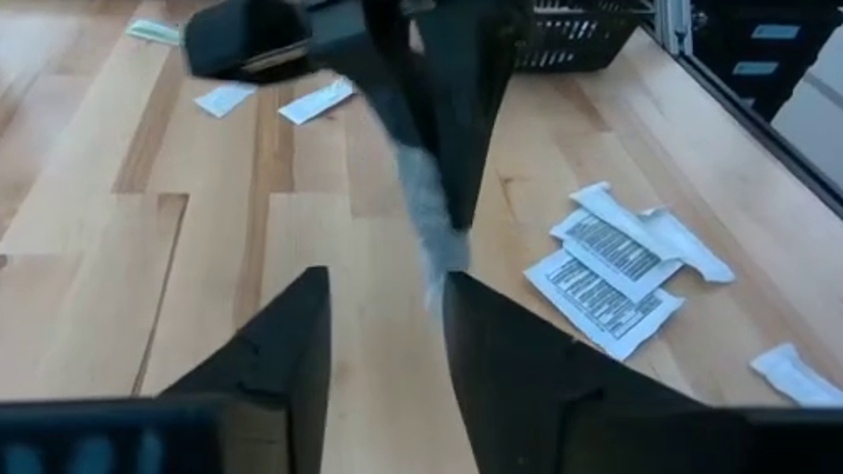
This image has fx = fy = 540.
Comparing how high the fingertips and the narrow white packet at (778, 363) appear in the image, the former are higher.
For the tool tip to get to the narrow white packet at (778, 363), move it 174 mm right, 87 mm down and 93 mm forward.
